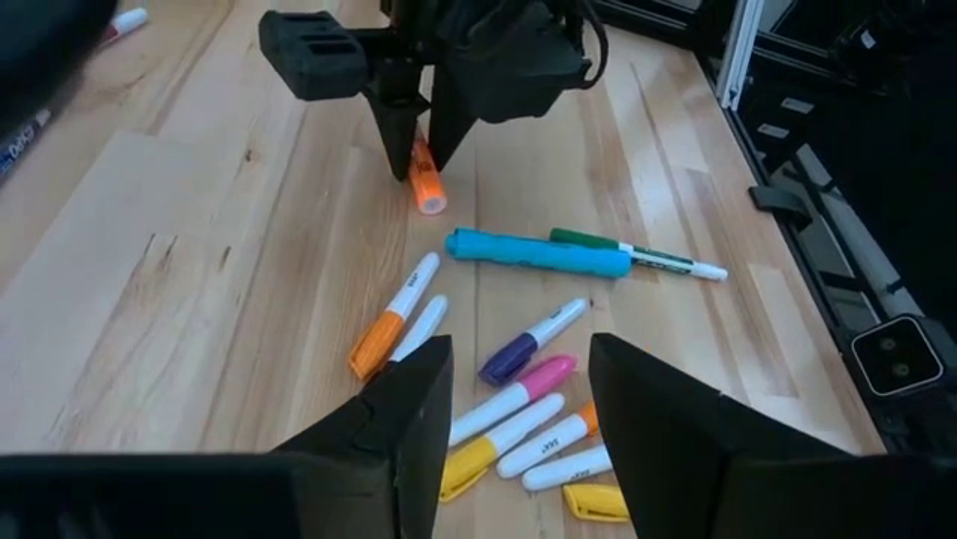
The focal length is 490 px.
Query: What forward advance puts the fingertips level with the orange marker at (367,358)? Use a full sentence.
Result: To be level with the orange marker at (367,358), the gripper must still advance 11.1 cm.
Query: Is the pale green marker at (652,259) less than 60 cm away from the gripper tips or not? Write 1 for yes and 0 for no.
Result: 1
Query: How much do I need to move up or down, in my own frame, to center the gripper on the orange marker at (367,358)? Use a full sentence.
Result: Seen from the wrist camera, the orange marker at (367,358) sits off the gripper axis vertically, at 6.4 cm down.
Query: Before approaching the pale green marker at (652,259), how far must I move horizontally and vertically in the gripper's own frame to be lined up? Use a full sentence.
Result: The in-plane displacement from the gripper axis to the pale green marker at (652,259) amounts to 10.8 cm right and 5.0 cm down.
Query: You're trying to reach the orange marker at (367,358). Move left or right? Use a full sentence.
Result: To bring the tool in line with the orange marker at (367,358), nudge it left.
